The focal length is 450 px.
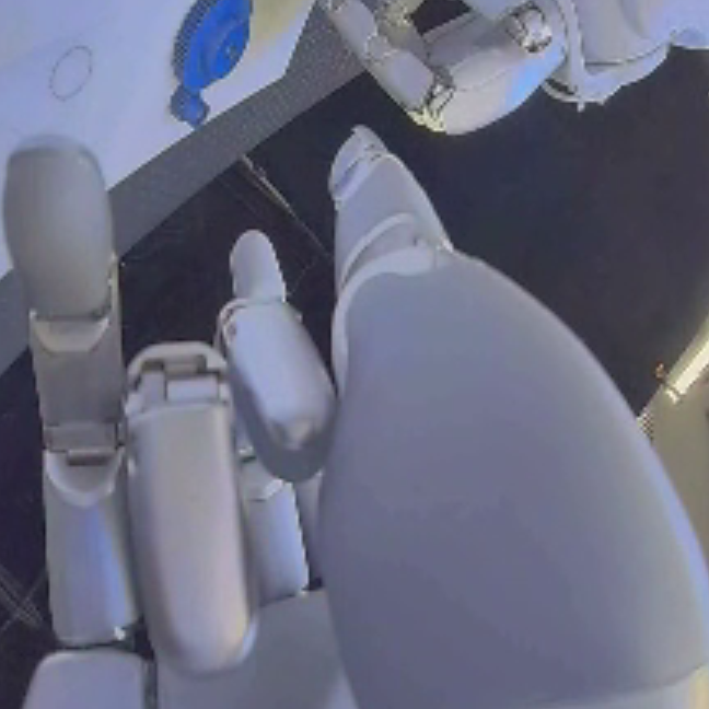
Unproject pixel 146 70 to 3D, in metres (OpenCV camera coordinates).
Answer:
(-0.118, -0.124, 0.213)

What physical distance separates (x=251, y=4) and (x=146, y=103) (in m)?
0.08

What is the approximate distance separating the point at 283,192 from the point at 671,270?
0.96 m

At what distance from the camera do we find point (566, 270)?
96.7 cm

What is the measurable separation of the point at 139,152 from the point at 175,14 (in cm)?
8.2

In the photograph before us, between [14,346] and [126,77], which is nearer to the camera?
[126,77]

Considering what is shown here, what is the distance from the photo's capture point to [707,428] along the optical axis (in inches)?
89.69

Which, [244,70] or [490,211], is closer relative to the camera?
[244,70]

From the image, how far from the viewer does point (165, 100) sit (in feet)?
0.82

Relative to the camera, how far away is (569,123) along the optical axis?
2.787 ft

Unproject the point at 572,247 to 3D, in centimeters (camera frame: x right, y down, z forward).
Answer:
(50.8, -19.6, 94.4)

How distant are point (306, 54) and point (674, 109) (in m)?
0.87

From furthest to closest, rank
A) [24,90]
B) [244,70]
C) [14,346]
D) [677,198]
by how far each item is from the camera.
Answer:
[677,198] → [244,70] → [14,346] → [24,90]

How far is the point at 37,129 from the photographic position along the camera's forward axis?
0.16 m

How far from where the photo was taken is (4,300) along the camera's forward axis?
0.22 metres

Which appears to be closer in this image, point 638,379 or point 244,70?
point 244,70

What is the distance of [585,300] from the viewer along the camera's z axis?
0.98 m

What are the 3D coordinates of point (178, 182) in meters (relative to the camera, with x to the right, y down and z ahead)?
(-0.153, -0.117, 0.356)

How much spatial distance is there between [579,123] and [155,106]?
90.6cm

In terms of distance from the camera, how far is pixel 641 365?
100.5 centimetres

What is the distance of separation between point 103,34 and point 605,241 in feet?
3.39

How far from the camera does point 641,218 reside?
2.885 ft

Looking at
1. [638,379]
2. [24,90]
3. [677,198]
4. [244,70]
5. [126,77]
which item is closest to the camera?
[24,90]
